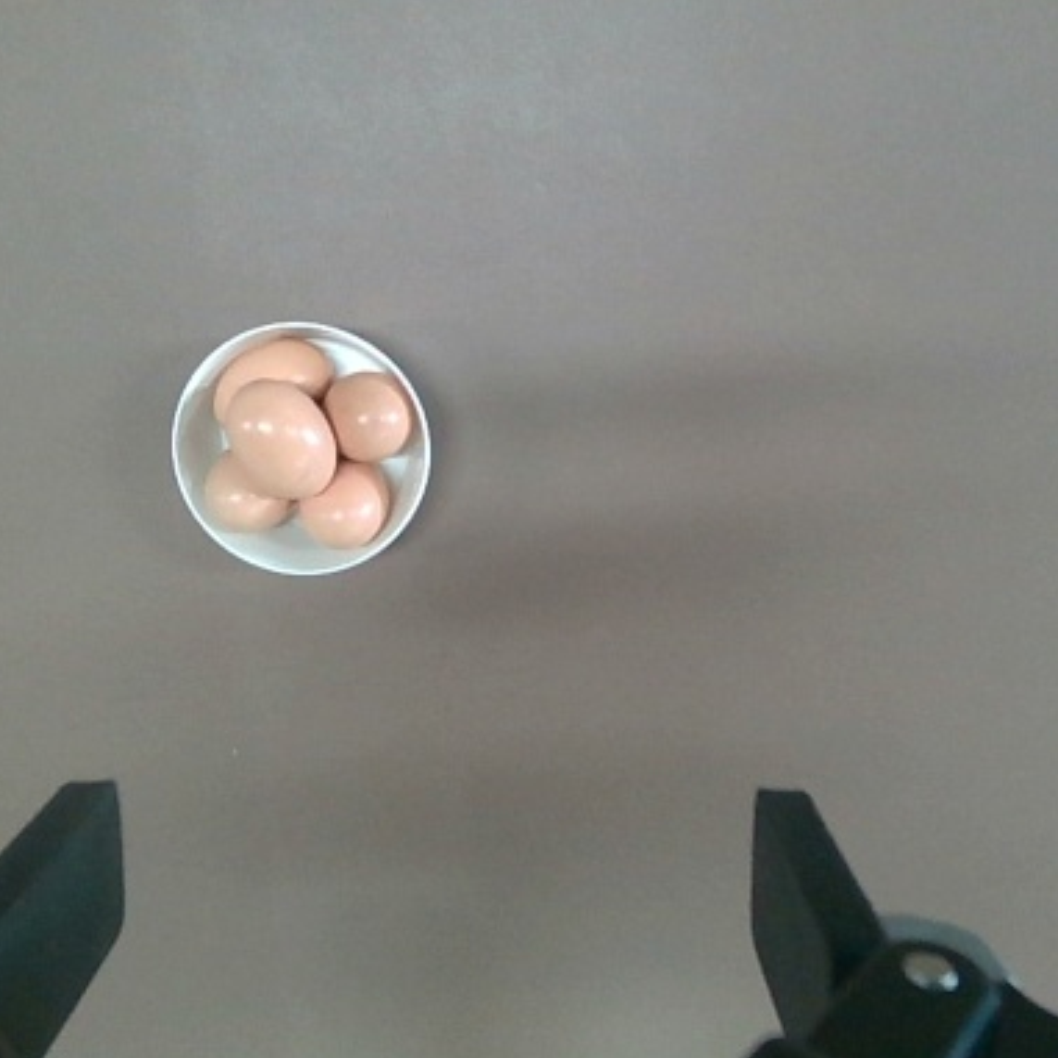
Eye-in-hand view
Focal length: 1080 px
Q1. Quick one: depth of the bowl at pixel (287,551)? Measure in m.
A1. 0.511m

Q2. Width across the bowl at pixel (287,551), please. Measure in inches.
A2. 4.7in

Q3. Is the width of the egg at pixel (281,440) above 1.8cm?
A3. Yep

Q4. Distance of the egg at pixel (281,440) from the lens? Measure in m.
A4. 0.477m

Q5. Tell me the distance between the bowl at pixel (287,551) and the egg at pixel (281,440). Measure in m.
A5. 0.064m

